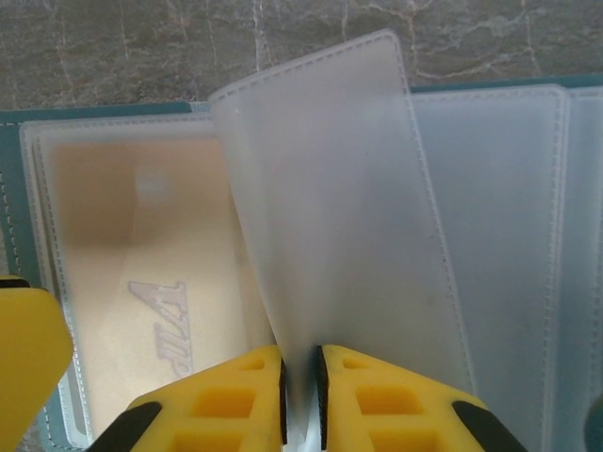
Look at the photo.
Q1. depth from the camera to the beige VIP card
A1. approx. 0.101 meters

